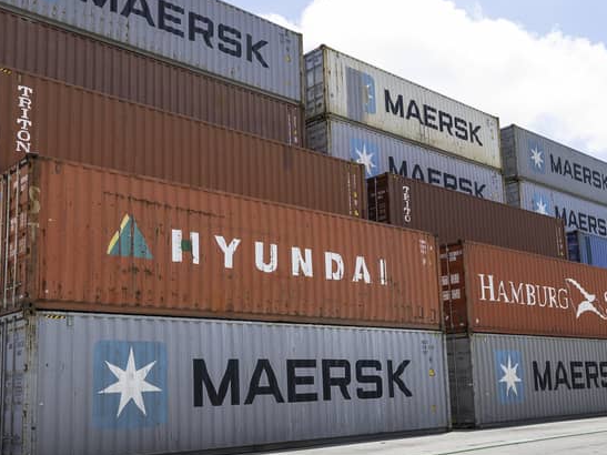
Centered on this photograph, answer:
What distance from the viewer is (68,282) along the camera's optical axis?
1385 centimetres

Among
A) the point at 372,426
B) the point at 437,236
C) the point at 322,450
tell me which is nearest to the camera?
the point at 322,450

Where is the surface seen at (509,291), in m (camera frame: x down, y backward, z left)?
(2.03, -24.39, -6.60)

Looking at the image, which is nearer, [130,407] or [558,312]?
[130,407]

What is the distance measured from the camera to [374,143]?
26.9m

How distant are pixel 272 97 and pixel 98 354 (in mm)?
12234

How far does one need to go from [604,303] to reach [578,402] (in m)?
4.37

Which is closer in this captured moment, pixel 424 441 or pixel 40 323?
pixel 40 323

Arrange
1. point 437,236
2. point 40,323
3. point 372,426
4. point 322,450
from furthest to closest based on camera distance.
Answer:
point 437,236 > point 372,426 > point 322,450 > point 40,323

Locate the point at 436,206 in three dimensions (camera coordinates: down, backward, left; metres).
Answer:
(-0.70, -25.42, -4.47)

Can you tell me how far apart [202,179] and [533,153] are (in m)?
21.9

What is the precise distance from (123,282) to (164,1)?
10.3 m

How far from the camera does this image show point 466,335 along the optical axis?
2261cm

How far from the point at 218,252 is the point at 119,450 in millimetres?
4517

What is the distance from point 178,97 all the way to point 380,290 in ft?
25.6

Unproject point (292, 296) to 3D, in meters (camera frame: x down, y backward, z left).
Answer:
(1.62, -17.81, 0.27)

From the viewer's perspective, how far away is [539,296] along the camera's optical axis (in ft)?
84.2

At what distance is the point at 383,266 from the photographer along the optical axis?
20511 millimetres

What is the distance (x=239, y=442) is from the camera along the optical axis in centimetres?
1620

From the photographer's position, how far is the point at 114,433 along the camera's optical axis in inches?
557

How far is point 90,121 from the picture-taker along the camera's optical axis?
1662 cm

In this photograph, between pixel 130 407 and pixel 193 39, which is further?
pixel 193 39

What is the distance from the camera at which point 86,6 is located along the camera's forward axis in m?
19.6
